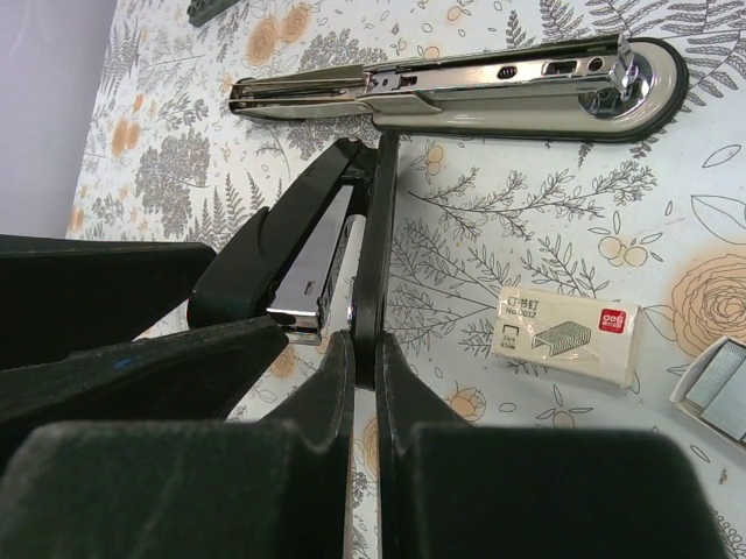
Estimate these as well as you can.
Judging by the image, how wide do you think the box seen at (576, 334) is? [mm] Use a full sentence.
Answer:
The box seen at (576, 334) is roughly 29 millimetres across.
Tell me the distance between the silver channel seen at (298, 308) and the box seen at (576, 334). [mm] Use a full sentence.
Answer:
The silver channel seen at (298, 308) and the box seen at (576, 334) sit about 109 millimetres from each other.
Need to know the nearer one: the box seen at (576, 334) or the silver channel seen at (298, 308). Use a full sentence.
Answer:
Between the box seen at (576, 334) and the silver channel seen at (298, 308), the lens is nearest to the silver channel.
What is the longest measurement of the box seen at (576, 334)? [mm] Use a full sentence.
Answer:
The span of the box seen at (576, 334) along its longest direction is 54 millimetres.
